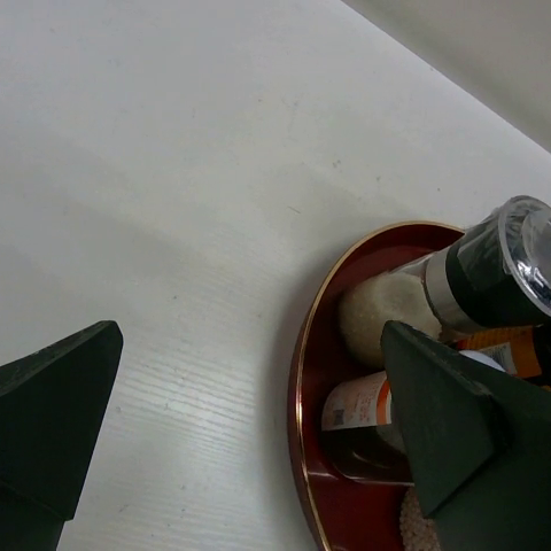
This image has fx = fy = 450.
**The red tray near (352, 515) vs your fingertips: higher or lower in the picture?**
In the picture, the red tray near (352, 515) appears lower than the fingertips.

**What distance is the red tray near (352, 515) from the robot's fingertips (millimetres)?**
Distance is 174 mm.

